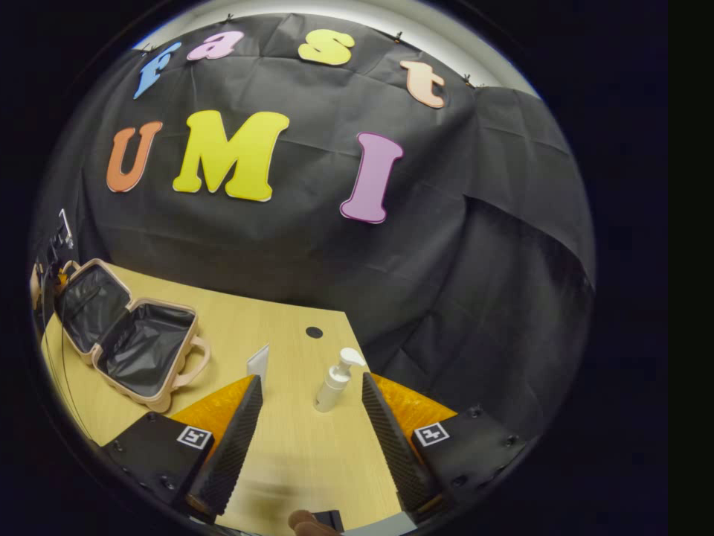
Of the small white box at x=259, y=362 and the point at x=468, y=387, which has the smaller depth?
a: the small white box at x=259, y=362 b: the point at x=468, y=387
Answer: a
The point at x=397, y=199 — depth?
a: 76 cm b: 110 cm
Answer: a
Which is closest to the camera between the white pump bottle at x=335, y=383 and the point at x=390, y=160?
a: the point at x=390, y=160 b: the white pump bottle at x=335, y=383
Answer: b
What's the distance to the open suitcase at x=129, y=335 from the camera position?
a: 24 cm b: 37 cm
Answer: b
What's the distance from my viewpoint to the point at x=274, y=365?
a: 18 cm b: 11 cm c: 52 cm d: 31 cm
Answer: c
Quick one: the point at x=214, y=356 or the point at x=252, y=145, which is farther out from the camera?
a: the point at x=214, y=356 b: the point at x=252, y=145
Answer: b
